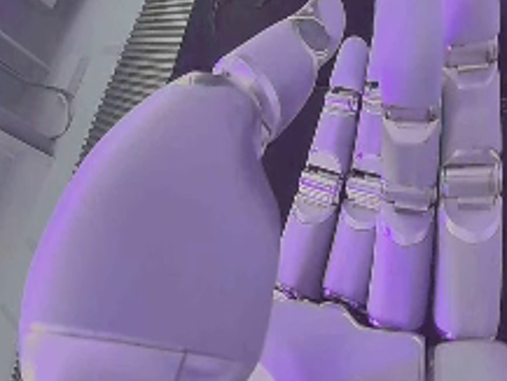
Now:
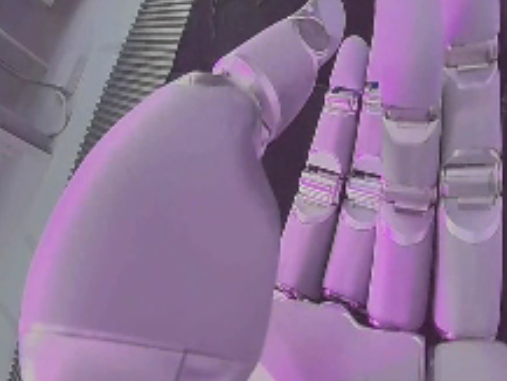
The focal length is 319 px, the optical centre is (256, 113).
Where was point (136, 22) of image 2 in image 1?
[138, 24]
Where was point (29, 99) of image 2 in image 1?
[30, 101]
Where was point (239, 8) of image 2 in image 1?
[240, 9]
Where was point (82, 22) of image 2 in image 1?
[84, 24]
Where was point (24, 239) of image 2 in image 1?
[26, 241]
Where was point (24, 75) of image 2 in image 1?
[26, 78]
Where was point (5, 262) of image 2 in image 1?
[8, 265]
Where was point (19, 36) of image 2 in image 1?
[21, 38]
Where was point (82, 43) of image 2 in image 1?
[84, 45]
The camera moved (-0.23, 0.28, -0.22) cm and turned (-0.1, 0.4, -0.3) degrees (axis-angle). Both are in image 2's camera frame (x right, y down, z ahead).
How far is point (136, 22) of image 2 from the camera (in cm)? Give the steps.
Match in image 1: (138, 24)
Lens distortion: too large to triangulate
Depth: about 148.3 cm
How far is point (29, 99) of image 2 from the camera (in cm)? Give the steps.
Match in image 1: (30, 101)
Lens distortion: too large to triangulate
Depth: about 161.9 cm
